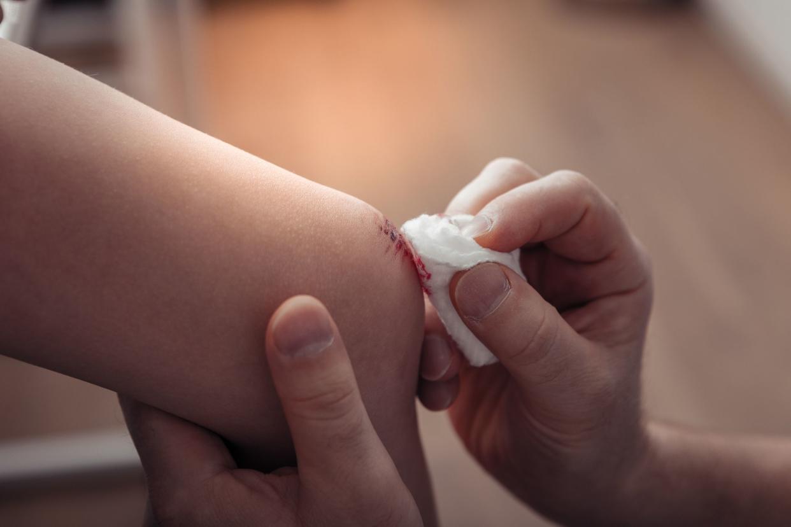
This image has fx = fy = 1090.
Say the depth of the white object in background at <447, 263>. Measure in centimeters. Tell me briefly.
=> Looks like 32.5 cm.
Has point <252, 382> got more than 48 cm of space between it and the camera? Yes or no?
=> no
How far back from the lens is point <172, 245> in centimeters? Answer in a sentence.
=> Its depth is about 28.7 cm.
